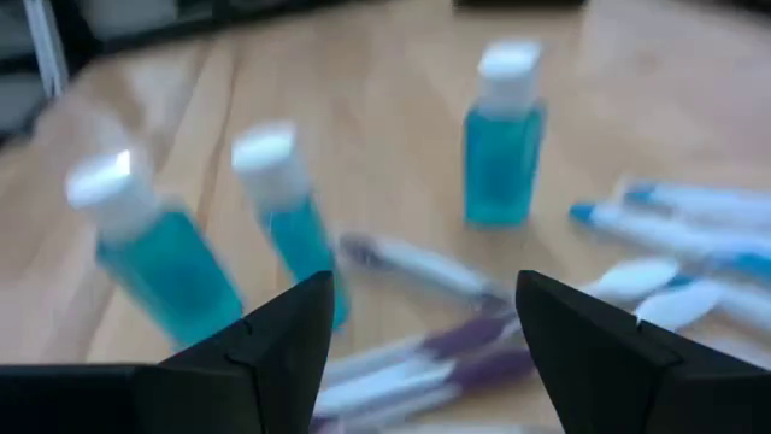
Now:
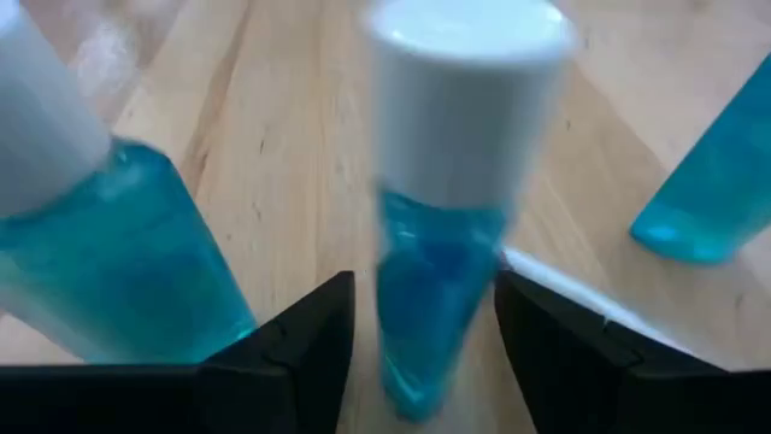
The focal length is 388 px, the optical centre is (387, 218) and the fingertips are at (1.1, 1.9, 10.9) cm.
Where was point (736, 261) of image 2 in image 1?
[527, 220]
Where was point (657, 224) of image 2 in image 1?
[476, 207]
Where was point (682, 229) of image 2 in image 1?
[488, 207]
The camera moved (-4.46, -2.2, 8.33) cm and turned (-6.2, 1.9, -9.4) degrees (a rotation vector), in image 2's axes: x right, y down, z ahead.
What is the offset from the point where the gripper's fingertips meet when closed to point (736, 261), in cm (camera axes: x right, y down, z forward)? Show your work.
Match in image 1: (527, 220)
Lens distortion: small
Without the rotation = (527, 220) rotated by (6.2, -1.9, 9.4) degrees = (514, 200)
Parallax in x = 514 - 736 = -222 px
Pixels from centre = 514 - 387 = 127 px
Depth = (focal length * move right - pixels from centre * move ahead) / parallax = (388 * (-4.46) - 127 * 8.33) / (-222) = (-1730.48 - 1057.91) / (-222) = -2788.39 / (-222) = 12.6 cm
Right of the camera ~ 11.5 cm
Down from the camera ~ 1.4 cm
Offset = (right, down, depth) - fingertips = (11.5, 1.4, 12.6) - (1.1, 1.9, 10.9) = (10.4, -0.5, 1.7) cm
Is that point where the fingertips would close? no
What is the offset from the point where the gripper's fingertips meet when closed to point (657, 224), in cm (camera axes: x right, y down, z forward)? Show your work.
Match in image 1: (476, 207)
Lens distortion: small
Without the rotation = (476, 207) rotated by (6.2, -1.9, 9.4) degrees = (467, 179)
Parallax in x = 467 - 657 = -190 px
Pixels from centre = 467 - 387 = 80 px
Depth = (focal length * move right - pixels from centre * move ahead) / parallax = (388 * (-4.46) - 80 * 8.33) / (-190) = (-1730.48 - 666.4) / (-190) = -2396.88 / (-190) = 12.6 cm
Right of the camera = (x - centre x) * depth / focal length = (657 - 387) * 12.6 / 388 = 8.8 cm
Down from the camera = (y - centre y) * depth / focal length = (224 - 218) * 12.6 / 388 = 0.2 cm
Offset = (right, down, depth) - fingertips = (8.8, 0.2, 12.6) - (1.1, 1.9, 10.9) = (7.7, -1.7, 1.7) cm
Is that point where the fingertips would close? no
